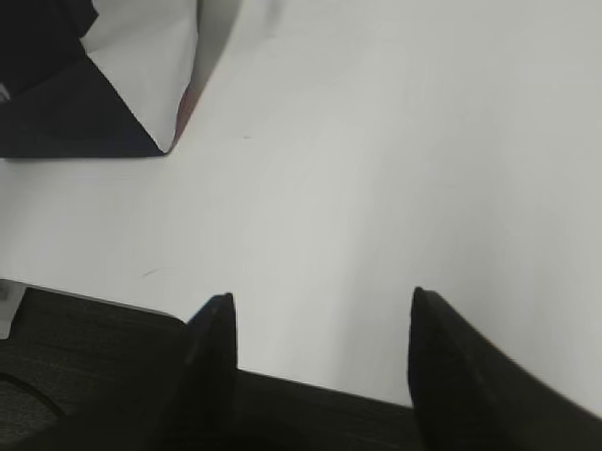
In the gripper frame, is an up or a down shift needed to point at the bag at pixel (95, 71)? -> up
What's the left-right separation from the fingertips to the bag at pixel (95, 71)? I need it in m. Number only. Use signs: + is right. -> -0.138
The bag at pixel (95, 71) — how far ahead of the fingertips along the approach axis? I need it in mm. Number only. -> 233
